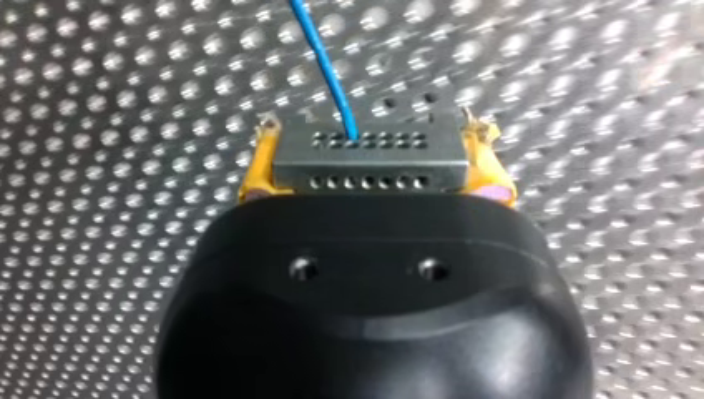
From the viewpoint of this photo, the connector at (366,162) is 11.7 cm away.
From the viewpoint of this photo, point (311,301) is 7.2 cm away.
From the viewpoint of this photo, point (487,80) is 22.8 cm away.
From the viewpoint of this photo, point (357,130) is 12.7 cm away.
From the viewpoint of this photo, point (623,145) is 22.9 cm away.
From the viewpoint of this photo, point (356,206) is 9.2 cm away.
